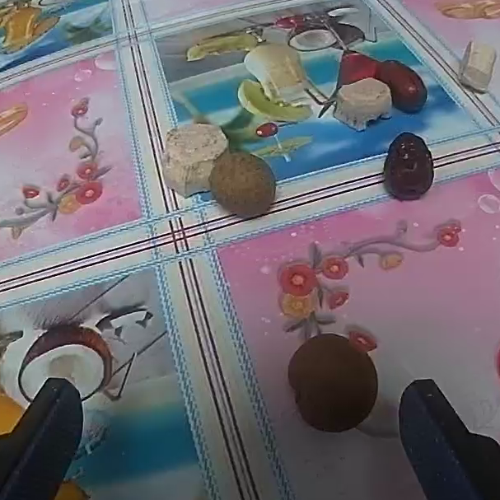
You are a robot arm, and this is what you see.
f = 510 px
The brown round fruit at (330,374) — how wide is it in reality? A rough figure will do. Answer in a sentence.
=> Measured across, the brown round fruit at (330,374) comes to 22 millimetres.
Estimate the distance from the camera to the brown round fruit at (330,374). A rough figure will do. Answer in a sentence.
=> The brown round fruit at (330,374) has a depth from the camera of 125 millimetres.
